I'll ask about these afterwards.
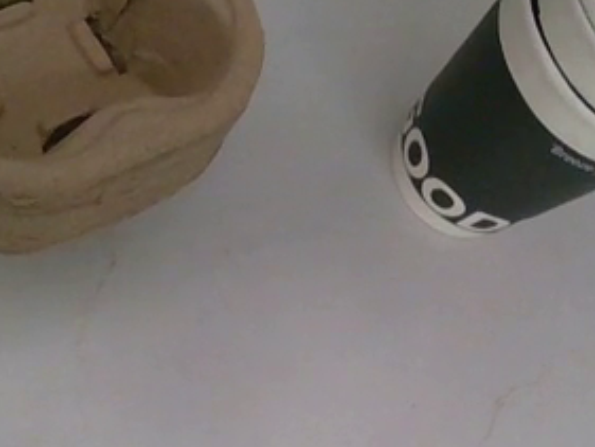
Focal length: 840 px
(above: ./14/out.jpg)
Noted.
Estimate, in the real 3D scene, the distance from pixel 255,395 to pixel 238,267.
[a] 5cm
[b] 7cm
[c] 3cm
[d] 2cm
a
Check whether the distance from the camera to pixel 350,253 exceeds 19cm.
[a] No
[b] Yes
b
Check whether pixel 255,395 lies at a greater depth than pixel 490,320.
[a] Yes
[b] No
b
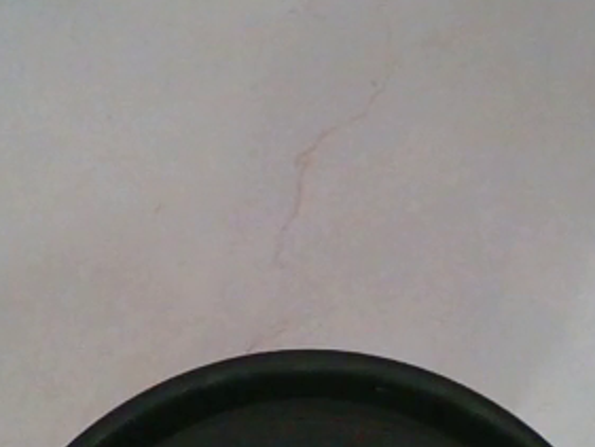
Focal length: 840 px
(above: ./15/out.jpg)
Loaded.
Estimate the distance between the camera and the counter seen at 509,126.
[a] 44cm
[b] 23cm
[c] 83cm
b
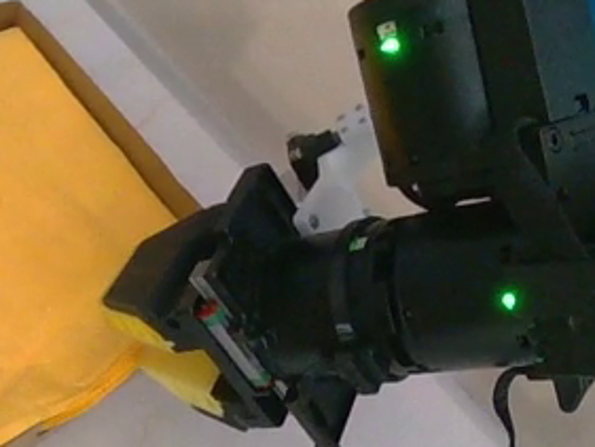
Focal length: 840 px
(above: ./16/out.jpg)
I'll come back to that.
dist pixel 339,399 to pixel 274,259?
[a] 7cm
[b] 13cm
a
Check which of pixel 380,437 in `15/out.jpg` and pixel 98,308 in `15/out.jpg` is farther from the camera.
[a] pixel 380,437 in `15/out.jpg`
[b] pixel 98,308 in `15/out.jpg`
b
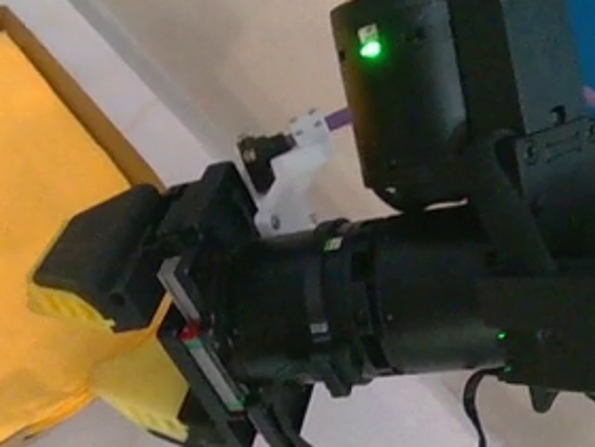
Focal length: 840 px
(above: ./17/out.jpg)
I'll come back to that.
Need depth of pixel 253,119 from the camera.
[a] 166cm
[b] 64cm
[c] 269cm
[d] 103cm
b
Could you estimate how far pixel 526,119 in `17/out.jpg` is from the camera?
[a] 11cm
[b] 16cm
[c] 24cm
c
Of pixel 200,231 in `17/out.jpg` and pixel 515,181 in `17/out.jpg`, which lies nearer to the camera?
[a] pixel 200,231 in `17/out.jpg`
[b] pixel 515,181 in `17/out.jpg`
b
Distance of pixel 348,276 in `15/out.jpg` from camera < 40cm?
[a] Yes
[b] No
a
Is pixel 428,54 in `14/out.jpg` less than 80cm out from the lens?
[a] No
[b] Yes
b
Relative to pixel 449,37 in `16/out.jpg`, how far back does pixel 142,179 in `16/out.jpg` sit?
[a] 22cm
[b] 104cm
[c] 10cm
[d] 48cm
a
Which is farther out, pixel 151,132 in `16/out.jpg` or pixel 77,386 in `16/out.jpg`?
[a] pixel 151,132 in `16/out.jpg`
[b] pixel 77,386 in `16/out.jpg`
a
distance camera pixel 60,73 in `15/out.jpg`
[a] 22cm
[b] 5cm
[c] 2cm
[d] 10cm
a
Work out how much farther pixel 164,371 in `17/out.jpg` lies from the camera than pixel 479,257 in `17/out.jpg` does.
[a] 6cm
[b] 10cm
b
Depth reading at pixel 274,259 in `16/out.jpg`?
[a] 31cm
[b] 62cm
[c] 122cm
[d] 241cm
a
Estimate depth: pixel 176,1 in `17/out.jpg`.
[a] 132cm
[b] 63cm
b
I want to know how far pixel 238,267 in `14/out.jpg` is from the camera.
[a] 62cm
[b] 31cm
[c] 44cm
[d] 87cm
b
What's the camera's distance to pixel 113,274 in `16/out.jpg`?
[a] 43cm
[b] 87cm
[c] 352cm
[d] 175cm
a
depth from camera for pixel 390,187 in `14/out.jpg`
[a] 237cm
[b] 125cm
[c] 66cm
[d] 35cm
d
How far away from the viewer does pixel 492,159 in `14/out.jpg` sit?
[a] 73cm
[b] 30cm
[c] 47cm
b
